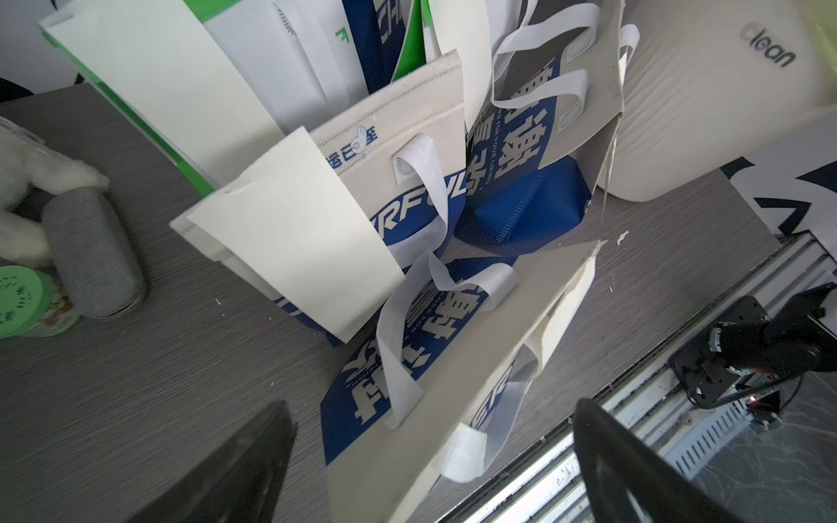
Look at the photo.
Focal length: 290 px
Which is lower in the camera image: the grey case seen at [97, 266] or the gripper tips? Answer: The gripper tips.
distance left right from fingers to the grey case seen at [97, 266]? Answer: Left 36.1 cm.
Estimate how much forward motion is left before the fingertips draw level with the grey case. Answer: 21.7 cm.
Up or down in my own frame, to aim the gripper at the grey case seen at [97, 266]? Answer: Down.
